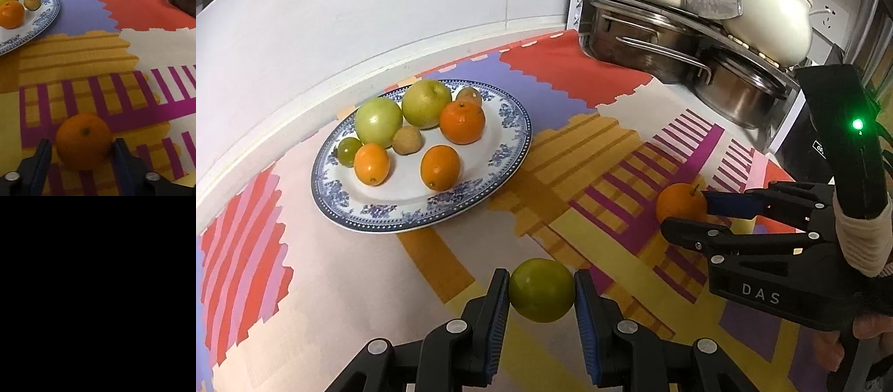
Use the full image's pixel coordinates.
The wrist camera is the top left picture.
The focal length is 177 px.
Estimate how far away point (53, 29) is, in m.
0.222
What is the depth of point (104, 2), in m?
0.268
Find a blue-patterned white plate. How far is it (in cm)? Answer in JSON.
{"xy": [33, 24], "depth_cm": 21.3}
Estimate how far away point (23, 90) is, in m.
0.168
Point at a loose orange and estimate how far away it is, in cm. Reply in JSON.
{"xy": [84, 140], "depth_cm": 10.7}
